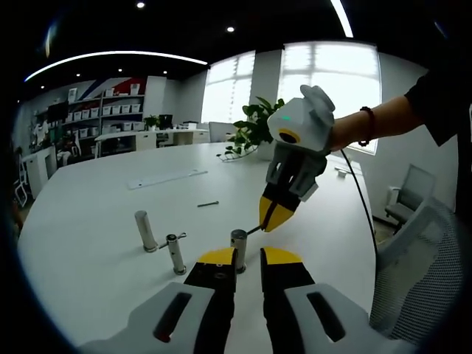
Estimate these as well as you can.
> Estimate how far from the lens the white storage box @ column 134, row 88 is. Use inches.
134.5
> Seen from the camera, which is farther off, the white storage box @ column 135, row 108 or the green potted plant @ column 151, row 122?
white storage box
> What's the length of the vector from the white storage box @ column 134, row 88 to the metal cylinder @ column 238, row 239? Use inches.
223.0
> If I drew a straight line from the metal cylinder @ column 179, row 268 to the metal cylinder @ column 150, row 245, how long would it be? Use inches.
2.6
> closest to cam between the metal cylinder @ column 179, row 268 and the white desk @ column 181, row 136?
metal cylinder
